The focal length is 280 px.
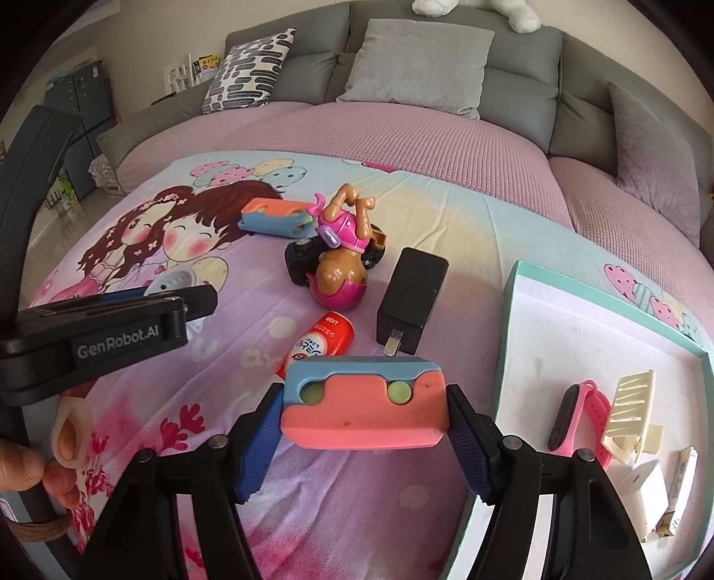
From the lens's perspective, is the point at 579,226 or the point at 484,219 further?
the point at 579,226

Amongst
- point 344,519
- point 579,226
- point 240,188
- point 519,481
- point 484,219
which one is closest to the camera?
point 519,481

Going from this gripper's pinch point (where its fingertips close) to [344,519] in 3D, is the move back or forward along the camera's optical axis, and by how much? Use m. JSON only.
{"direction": "back", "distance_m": 0.020}

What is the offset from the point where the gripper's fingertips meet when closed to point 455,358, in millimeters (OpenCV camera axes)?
(57, -9, 33)

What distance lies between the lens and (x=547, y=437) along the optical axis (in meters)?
0.124

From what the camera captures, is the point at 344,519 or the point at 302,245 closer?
the point at 344,519

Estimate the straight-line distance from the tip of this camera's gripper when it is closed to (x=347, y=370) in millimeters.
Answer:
21

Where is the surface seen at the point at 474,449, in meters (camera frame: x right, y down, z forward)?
(0.036, 0.044, 0.076)

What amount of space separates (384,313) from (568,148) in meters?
0.881

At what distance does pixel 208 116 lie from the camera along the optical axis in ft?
2.447

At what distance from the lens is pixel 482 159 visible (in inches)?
14.47

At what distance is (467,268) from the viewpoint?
20.6 centimetres

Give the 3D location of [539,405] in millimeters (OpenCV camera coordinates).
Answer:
(109, 56, 137)

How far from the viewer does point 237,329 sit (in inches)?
6.99

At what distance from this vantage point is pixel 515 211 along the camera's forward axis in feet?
0.865

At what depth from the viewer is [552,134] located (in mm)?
551

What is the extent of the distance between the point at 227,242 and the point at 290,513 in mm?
227

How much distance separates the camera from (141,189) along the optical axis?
1.096 ft

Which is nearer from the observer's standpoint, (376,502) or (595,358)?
(376,502)

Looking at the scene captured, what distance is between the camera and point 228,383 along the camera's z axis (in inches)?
6.05

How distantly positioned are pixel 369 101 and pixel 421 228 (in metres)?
0.624

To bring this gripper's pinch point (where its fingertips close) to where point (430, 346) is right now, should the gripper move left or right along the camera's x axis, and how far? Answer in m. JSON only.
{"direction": "right", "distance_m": 0.042}

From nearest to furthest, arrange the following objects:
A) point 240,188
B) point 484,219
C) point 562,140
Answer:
point 484,219 → point 240,188 → point 562,140

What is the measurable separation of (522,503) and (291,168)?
381 mm

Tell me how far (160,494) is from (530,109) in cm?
99.2

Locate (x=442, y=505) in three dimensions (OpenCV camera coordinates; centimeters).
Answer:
(4.1, 9.8, 11.2)
